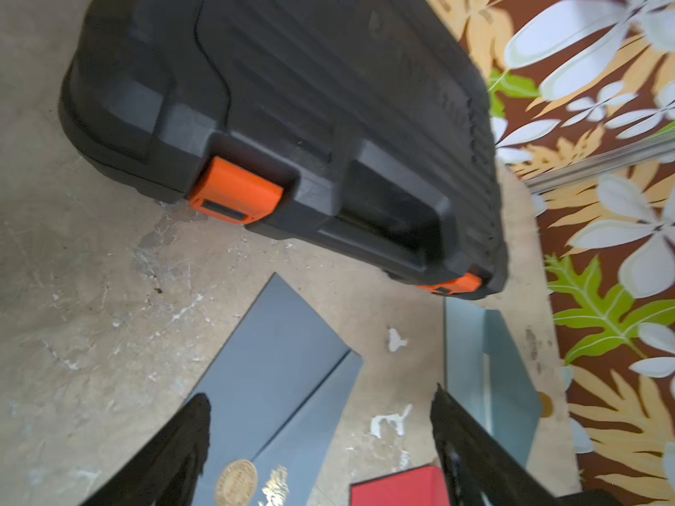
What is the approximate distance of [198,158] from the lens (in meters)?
0.118

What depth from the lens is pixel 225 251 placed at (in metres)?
0.187

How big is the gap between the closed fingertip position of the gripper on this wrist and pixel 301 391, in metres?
0.121

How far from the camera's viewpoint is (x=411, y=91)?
23.7cm

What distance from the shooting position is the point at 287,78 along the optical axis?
0.146 meters

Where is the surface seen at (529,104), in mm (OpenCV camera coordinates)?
(332, -243, 507)

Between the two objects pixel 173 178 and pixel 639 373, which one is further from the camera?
pixel 639 373

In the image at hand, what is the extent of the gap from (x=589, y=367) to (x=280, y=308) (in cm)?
76.0

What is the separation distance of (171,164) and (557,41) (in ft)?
1.715

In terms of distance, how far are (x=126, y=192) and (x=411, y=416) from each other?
0.293 meters

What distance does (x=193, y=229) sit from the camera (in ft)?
0.579

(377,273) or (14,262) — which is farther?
(377,273)

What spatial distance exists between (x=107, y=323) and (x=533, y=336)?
25.18 inches

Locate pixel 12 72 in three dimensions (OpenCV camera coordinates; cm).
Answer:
(-16.1, -8.4, 13.1)

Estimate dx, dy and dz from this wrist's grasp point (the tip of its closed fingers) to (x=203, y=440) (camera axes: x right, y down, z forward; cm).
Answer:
(-3.8, 0.6, -0.7)

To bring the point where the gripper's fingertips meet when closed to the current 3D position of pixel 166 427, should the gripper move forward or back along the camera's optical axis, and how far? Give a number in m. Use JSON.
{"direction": "back", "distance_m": 0.020}

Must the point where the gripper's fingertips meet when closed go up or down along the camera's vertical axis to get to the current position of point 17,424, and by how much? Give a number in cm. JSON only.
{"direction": "down", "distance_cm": 2.0}

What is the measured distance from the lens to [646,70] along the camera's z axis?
449 mm

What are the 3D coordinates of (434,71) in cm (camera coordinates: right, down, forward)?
(9.3, -16.5, 27.6)

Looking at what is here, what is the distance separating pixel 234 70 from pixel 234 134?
29mm

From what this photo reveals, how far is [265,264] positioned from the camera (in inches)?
8.08

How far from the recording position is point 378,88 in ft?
0.666

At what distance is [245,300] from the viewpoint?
19.1cm

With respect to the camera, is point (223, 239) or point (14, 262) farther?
point (223, 239)

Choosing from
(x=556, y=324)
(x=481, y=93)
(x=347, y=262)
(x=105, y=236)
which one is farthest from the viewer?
(x=556, y=324)

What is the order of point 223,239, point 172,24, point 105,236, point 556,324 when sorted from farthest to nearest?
point 556,324 > point 223,239 > point 105,236 > point 172,24

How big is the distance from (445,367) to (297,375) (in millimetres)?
204
